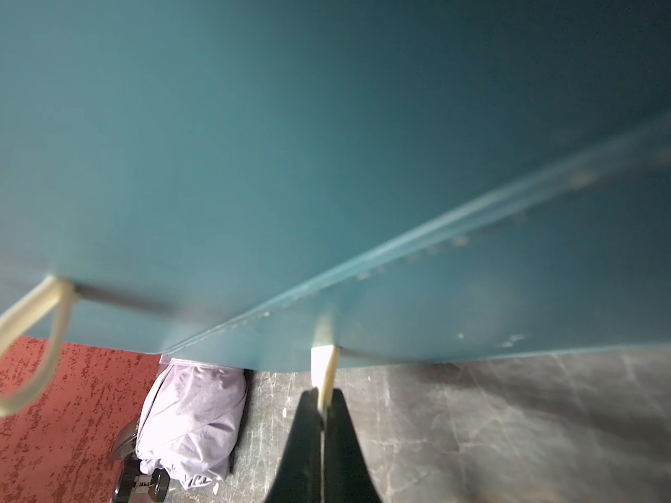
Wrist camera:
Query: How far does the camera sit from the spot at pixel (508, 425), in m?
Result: 0.083
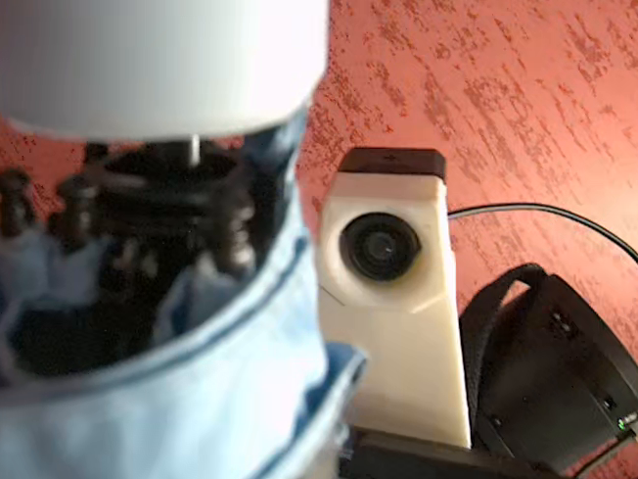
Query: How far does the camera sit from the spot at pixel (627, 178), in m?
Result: 0.752
